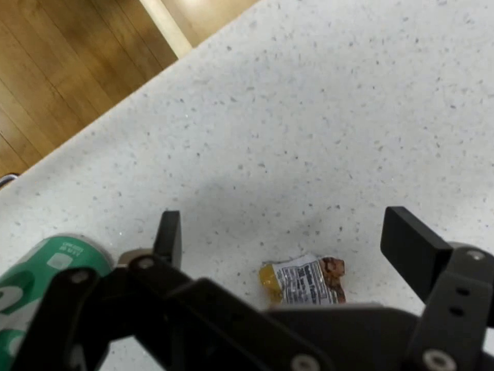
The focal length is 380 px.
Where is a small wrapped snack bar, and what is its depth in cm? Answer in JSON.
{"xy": [303, 282], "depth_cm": 22.1}
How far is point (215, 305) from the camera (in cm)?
8.7
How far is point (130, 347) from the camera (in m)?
0.269
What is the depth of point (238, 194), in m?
0.223
